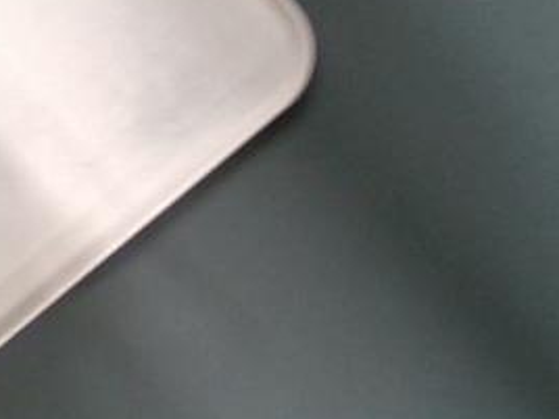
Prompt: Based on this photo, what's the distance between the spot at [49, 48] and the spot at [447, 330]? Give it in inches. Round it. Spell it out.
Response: nine inches

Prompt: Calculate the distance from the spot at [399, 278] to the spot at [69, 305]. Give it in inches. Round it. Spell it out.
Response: six inches

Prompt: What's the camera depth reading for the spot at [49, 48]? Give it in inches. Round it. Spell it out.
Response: fifteen inches

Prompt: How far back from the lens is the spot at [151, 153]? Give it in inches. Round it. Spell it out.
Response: fifteen inches

